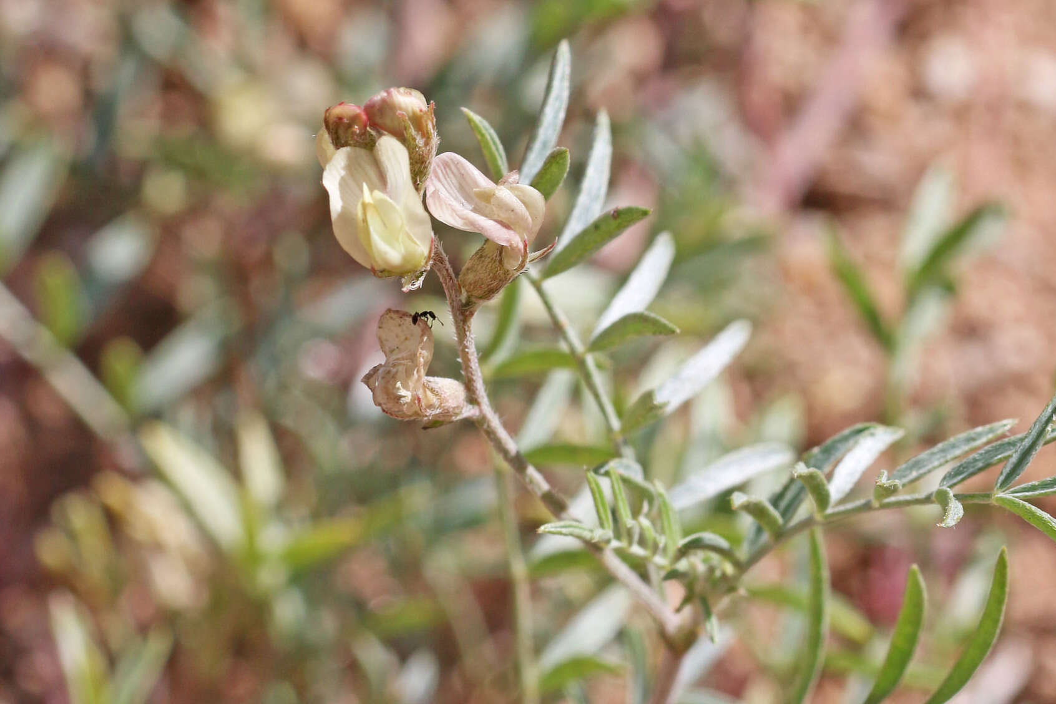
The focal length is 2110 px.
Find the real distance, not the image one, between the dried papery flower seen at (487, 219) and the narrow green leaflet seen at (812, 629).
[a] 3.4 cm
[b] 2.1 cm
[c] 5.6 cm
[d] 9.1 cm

c

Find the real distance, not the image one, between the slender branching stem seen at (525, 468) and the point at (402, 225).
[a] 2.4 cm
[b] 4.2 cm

a

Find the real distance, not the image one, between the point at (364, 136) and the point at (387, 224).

0.6 cm

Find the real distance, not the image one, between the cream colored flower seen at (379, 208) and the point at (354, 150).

0.5 cm

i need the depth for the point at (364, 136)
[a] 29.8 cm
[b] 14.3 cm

b

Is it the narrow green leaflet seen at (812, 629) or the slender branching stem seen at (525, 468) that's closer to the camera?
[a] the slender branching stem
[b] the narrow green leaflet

a

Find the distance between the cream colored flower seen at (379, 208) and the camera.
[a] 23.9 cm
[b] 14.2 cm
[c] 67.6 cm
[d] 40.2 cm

b

